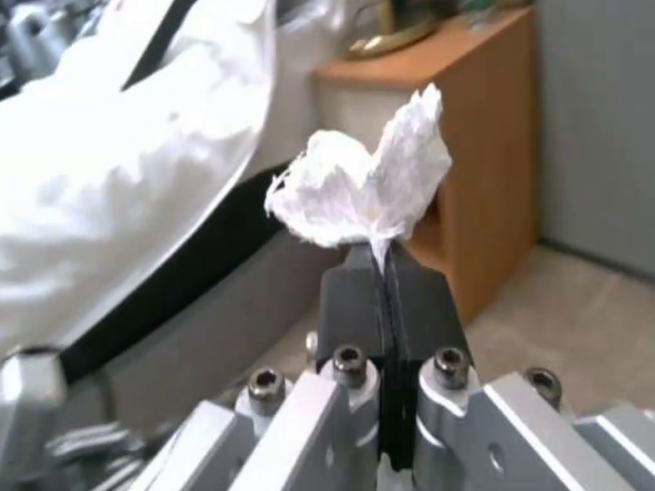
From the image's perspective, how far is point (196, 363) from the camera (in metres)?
0.946

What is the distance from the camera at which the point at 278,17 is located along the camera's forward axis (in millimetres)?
942

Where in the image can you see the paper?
[365,182]

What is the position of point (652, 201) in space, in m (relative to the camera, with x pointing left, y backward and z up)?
(-0.655, -0.789, 0.066)

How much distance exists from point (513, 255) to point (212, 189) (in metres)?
0.693

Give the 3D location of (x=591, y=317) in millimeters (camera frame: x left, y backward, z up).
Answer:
(-542, -805, -111)

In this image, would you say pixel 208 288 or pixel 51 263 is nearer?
pixel 51 263

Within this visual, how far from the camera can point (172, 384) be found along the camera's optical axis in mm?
924

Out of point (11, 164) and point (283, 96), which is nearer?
point (11, 164)

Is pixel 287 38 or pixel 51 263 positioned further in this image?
pixel 287 38

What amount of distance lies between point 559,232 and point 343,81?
602 mm

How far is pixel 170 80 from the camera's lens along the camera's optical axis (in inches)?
32.74

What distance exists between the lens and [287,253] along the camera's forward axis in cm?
103.9

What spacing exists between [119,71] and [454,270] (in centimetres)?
79.1

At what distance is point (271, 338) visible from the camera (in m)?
1.054

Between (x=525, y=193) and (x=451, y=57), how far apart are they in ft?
1.155

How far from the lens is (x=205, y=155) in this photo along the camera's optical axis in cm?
83.0

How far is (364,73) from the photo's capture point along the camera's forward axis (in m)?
0.826
